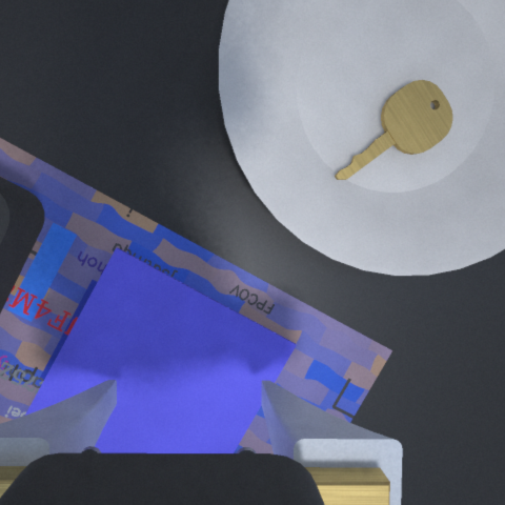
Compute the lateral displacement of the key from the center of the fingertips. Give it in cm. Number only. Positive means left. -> -9.0
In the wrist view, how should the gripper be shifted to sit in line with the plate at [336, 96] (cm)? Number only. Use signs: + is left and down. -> (-6.1, -12.0)
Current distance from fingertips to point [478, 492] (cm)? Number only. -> 15.8
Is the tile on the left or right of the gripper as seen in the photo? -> left
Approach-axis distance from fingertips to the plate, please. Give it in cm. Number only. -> 1.6
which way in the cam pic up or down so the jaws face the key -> up
